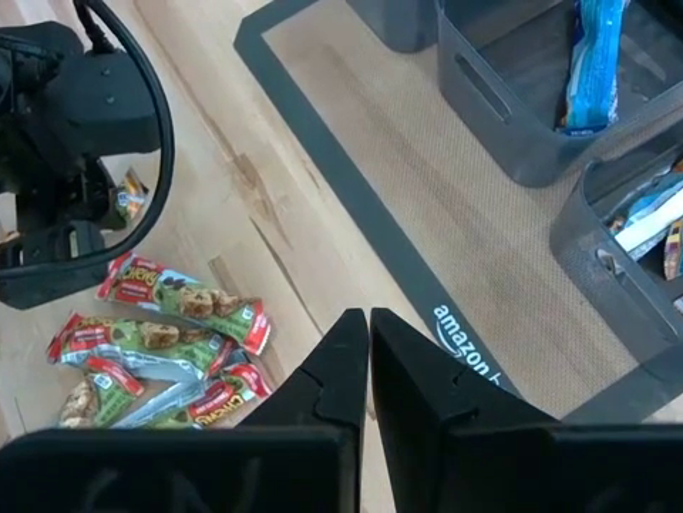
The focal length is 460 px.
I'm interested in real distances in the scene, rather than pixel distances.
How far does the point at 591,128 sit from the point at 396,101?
0.139 metres

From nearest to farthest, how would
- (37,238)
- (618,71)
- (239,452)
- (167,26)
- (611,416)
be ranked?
1. (239,452)
2. (37,238)
3. (611,416)
4. (618,71)
5. (167,26)

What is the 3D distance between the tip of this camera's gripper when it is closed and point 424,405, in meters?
0.042

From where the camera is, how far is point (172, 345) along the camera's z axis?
0.298 m

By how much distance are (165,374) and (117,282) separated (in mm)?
75

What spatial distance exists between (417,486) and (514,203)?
28.7 cm

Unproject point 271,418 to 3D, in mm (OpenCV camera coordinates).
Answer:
(-9, 21, 59)

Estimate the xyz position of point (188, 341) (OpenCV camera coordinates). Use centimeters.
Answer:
(-9.9, 5.5, 29.9)

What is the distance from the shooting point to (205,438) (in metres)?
0.034

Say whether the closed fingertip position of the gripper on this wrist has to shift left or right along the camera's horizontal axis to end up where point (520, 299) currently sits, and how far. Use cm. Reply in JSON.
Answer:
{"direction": "right", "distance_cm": 10.9}

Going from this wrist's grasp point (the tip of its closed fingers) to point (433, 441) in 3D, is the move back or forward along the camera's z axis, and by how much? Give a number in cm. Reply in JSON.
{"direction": "back", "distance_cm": 4.5}

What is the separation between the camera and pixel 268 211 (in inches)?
13.56

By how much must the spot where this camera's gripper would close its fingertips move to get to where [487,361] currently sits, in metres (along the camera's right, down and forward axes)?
(0.085, 0.049, 0.189)

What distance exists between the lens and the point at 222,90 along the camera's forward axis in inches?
15.00

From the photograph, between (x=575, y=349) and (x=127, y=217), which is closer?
(x=575, y=349)

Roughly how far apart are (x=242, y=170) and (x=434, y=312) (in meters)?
0.179

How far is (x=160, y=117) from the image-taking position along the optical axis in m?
0.235

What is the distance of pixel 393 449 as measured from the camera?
86 millimetres

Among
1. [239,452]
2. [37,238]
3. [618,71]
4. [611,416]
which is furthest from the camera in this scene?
[618,71]

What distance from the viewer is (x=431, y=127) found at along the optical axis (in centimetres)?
35.1

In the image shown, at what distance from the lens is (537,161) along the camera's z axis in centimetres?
29.2

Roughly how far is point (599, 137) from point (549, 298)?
106 mm

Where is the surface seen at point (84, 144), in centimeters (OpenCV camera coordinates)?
(-13.8, -6.0, 24.4)

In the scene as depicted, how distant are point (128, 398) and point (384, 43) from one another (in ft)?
1.079

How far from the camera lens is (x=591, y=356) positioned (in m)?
0.293

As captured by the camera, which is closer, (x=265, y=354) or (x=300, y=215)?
(x=265, y=354)

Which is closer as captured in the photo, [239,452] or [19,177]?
[239,452]
